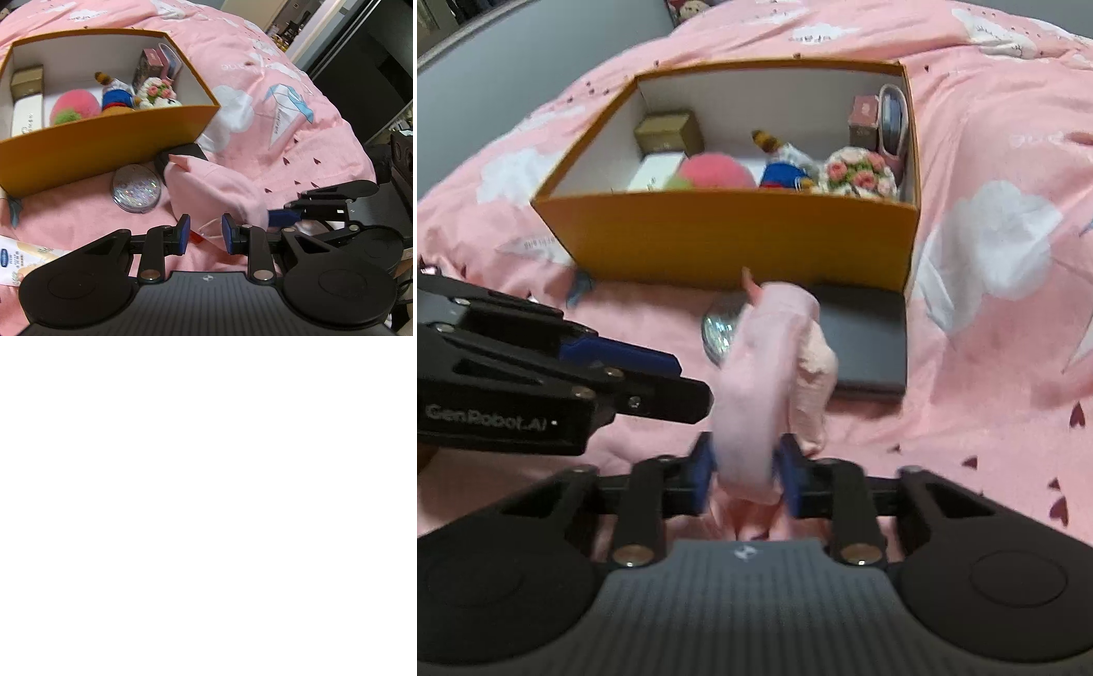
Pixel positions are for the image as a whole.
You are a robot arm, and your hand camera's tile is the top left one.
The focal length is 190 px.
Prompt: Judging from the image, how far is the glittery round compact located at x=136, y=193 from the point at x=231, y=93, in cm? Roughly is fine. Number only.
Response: 23

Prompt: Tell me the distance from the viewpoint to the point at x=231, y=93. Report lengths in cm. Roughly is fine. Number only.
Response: 33

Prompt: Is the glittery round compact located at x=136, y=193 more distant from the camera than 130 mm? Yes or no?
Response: yes

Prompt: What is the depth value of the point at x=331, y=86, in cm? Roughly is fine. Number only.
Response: 151

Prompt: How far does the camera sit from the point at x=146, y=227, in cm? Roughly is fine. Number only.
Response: 23

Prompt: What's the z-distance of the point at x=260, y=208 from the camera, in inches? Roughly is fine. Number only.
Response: 6

